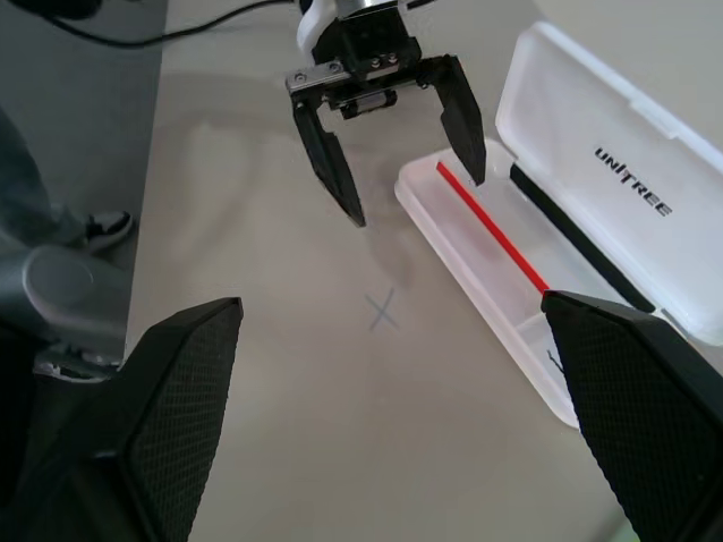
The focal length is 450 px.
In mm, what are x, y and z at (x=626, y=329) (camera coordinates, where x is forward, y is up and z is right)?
(73, -10, 43)

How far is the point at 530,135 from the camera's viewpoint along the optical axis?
0.960ft

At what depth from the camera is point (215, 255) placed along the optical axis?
296 millimetres

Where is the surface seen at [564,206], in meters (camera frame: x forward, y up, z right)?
(0.295, 0.042, 0.134)

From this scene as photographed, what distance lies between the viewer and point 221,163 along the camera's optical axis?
339 millimetres

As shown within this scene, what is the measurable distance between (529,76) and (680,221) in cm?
11.9

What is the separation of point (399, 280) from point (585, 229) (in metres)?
0.124

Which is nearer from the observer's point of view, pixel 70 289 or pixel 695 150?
pixel 695 150

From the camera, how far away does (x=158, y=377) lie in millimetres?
64

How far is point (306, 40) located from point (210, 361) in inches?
8.63

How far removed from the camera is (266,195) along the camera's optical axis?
0.324 meters

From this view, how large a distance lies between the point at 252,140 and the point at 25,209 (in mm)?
698

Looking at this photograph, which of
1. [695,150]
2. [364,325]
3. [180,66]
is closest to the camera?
[695,150]

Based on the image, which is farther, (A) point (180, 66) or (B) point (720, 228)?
(A) point (180, 66)

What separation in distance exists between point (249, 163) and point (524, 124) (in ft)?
0.649

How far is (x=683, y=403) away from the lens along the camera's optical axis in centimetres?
6.1

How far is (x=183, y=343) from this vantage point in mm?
71

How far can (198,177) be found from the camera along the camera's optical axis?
33.2cm

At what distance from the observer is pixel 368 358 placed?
0.863ft

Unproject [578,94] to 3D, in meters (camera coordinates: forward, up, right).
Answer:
(0.243, 0.096, 0.119)

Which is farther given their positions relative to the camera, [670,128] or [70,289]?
[70,289]

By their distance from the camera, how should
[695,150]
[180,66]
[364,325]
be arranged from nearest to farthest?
1. [695,150]
2. [364,325]
3. [180,66]

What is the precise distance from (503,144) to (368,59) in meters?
0.163
